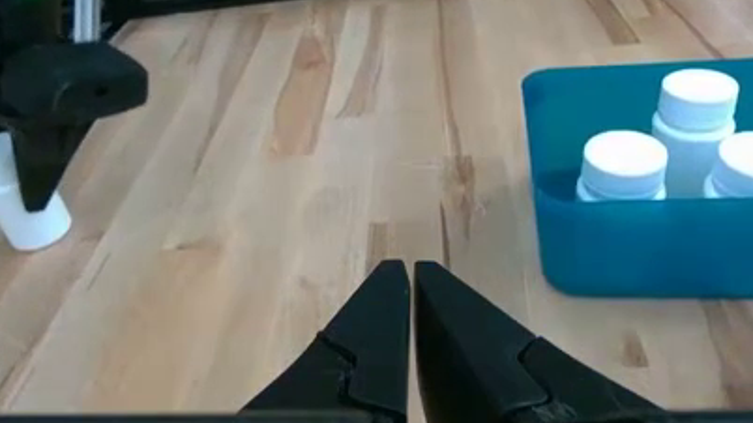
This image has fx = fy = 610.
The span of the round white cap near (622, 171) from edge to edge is 35 millimetres.
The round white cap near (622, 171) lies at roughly 270 millimetres from the camera.
